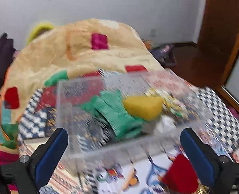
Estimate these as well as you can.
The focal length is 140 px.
Prompt: Looking at this photo, what's the depth of the green knit cloth seen at (117, 116), in cm?
Response: 21.4 centimetres

Prompt: Which one's nearer, the yellow sponge seen at (142, 106) or the spot at (175, 66)?
Response: the yellow sponge seen at (142, 106)

Prompt: Which one is more in the foreground, the spot at (112, 154) or the spot at (19, 142)?
Response: the spot at (112, 154)

Prompt: Based on this photo, what's the distance between the spot at (175, 66) and the yellow sponge seen at (142, 106), in cm?
Response: 149.6 centimetres

Prompt: Is the spot at (115, 192) nearer than 38 centimetres to the camera or not?
Response: yep

Prompt: Please determine whether the spot at (44, 63) is closer to the camera than the spot at (198, 69).
Response: yep

